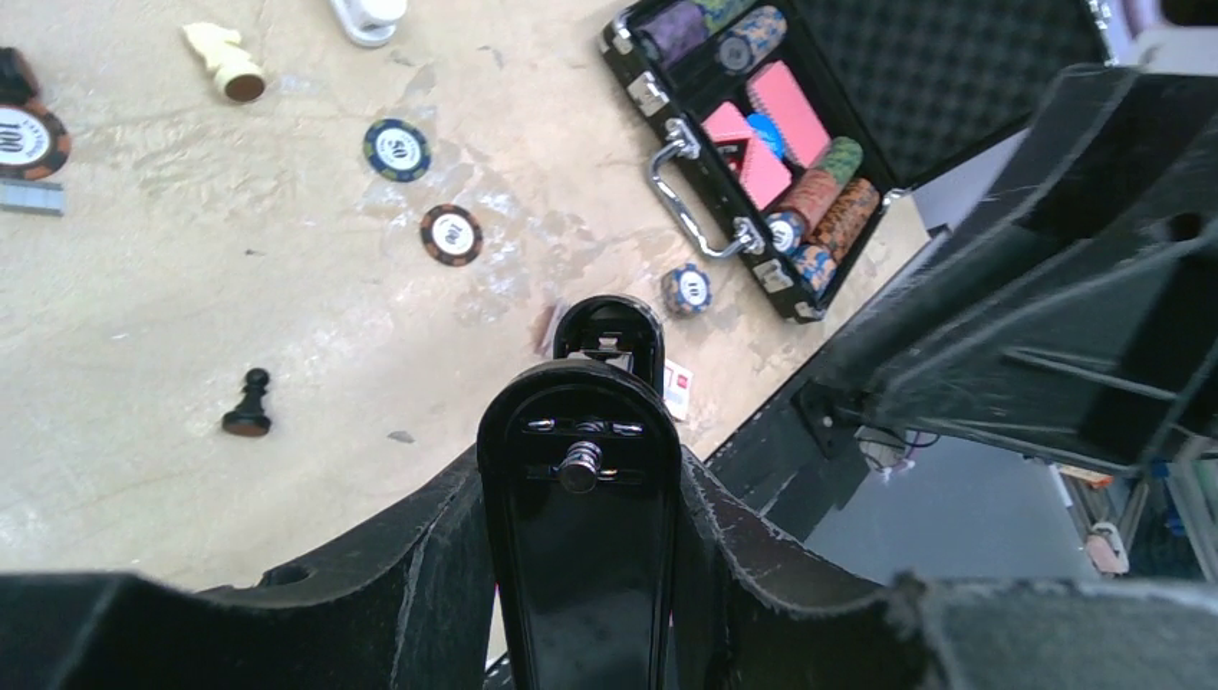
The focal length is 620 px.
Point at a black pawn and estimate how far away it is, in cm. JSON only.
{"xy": [247, 423], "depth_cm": 29.2}
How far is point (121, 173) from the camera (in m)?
0.294
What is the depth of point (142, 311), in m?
0.289
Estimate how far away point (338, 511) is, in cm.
32.3
